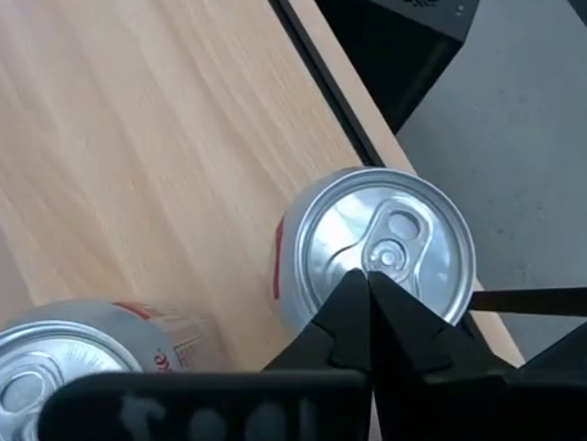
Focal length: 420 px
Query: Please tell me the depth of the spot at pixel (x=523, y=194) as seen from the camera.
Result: 111.7 centimetres.
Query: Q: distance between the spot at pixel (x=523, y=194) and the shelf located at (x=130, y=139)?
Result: 114.4 centimetres.
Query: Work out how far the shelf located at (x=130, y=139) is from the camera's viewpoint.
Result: 24.5 centimetres.
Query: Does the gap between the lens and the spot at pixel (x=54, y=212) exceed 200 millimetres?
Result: Yes.
